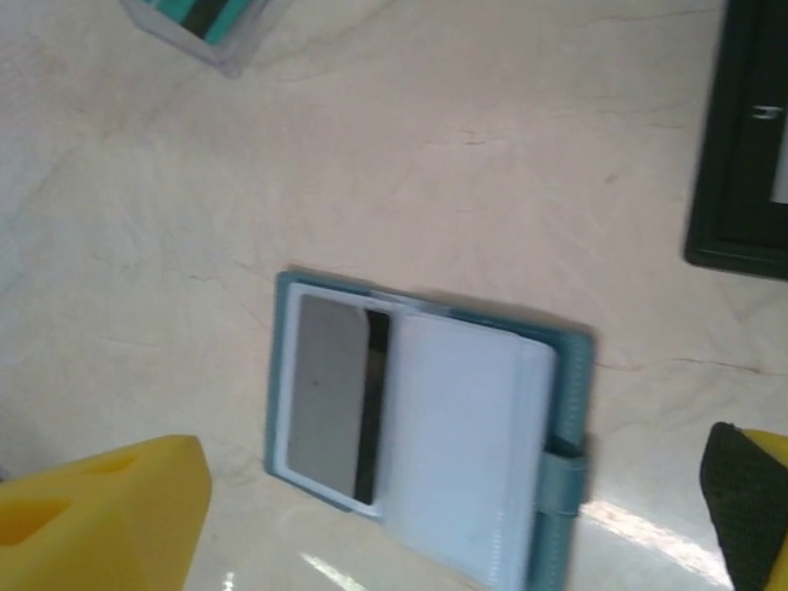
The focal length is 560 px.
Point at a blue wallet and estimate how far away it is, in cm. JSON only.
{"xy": [425, 416], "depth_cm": 22.1}
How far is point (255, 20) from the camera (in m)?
0.28
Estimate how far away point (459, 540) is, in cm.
21.2
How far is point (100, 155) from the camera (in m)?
0.37
